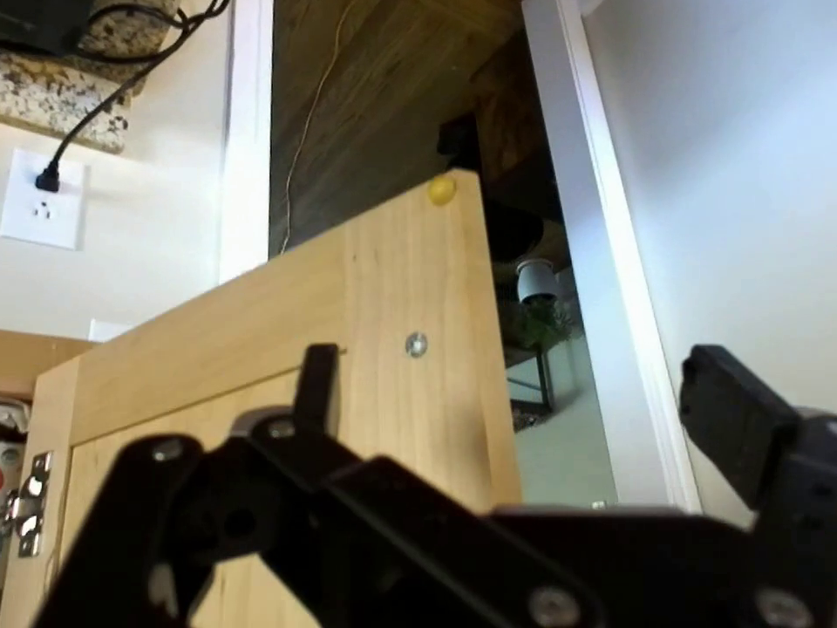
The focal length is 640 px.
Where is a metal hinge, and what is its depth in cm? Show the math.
Location: (26, 502)
Endpoints: (19, 555), (31, 467)
Size in the image = √((31 - 19)² + (555 - 467)²) = 89 px
Actual size ≈ 4.9 cm
Depth = focal length · actual size / size in the image = 640 · 4.9 / 89 = 35.2 cm
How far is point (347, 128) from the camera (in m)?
2.561
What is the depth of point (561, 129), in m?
1.761
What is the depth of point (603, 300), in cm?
154.3
